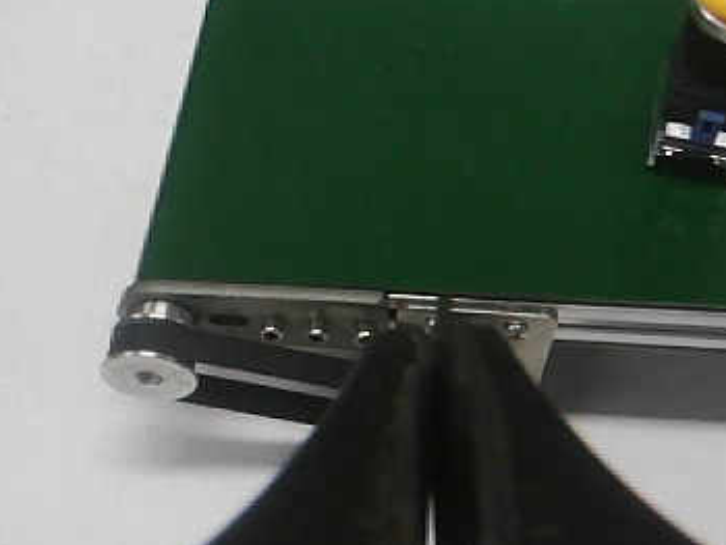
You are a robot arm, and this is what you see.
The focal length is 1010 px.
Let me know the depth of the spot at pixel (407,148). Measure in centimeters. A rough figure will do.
The depth of the spot at pixel (407,148) is 34 cm.
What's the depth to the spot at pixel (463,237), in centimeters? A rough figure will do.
The distance from the camera to the spot at pixel (463,237) is 32 cm.
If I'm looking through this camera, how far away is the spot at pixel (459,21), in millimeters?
The estimated depth of the spot at pixel (459,21) from the camera is 377 mm.
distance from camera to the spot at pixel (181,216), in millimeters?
The spot at pixel (181,216) has a depth from the camera of 326 mm.
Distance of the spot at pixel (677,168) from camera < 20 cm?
no
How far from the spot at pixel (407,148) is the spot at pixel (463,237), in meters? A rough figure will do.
The distance separating the spot at pixel (463,237) and the spot at pixel (407,148) is roughly 0.04 m.
